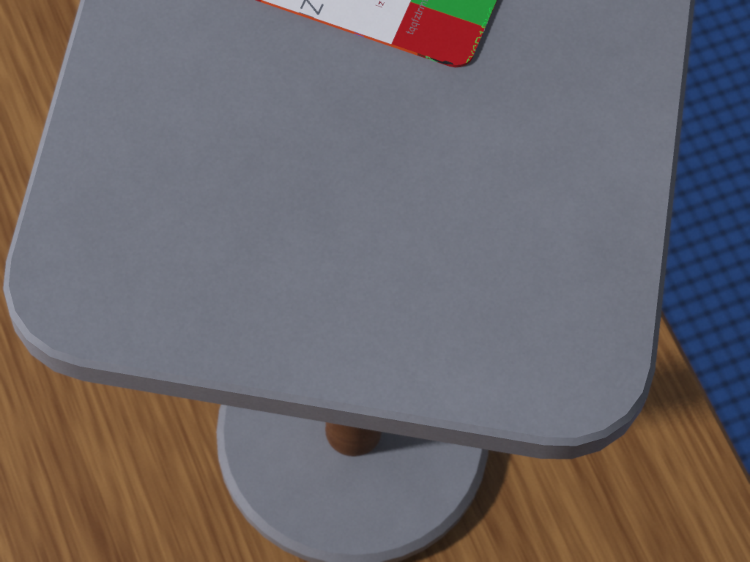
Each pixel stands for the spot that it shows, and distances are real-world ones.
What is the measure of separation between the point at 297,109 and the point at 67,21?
27.4cm

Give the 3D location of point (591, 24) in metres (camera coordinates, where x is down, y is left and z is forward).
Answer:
(-0.045, -0.038, 0.330)

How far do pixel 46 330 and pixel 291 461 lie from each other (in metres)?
0.21

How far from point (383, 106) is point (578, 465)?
22.1 centimetres

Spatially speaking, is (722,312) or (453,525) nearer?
(453,525)

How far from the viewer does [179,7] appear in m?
0.33

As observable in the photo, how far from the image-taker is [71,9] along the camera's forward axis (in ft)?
1.90

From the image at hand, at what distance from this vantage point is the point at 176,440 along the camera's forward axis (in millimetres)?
517

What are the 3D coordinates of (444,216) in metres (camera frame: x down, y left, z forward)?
(-0.011, -0.012, 0.312)

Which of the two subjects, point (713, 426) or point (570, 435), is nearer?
point (570, 435)

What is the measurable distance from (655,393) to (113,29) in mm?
251

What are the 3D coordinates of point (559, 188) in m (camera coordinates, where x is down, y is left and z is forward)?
(-0.016, -0.031, 0.315)

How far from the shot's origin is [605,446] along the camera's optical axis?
11.86 inches

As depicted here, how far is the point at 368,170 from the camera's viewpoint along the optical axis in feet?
1.03

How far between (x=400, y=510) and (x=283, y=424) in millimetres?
40

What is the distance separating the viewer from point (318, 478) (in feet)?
1.66

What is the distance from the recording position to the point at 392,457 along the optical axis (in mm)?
509

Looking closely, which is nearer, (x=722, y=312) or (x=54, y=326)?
(x=54, y=326)

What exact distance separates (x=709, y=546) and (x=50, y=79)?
23.9 centimetres

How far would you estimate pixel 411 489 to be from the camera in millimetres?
505

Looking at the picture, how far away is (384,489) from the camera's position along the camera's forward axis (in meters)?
0.51

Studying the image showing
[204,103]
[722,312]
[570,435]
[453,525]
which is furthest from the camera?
[722,312]

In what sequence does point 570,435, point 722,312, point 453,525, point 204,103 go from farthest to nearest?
point 722,312
point 453,525
point 204,103
point 570,435
